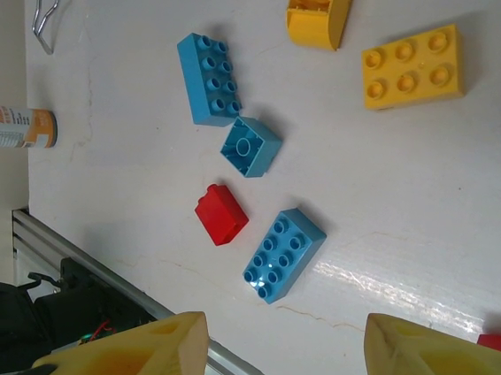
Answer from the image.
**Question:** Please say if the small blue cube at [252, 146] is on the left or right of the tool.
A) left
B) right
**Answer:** A

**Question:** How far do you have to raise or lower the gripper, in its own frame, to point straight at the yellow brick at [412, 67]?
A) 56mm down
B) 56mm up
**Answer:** B

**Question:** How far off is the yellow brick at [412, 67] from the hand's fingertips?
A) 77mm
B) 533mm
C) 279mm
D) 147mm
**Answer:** D

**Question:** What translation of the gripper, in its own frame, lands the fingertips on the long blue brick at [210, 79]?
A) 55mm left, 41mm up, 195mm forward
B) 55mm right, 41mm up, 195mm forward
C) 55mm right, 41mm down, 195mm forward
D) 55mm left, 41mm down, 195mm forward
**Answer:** A

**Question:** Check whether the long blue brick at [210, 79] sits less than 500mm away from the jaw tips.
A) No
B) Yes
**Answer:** B

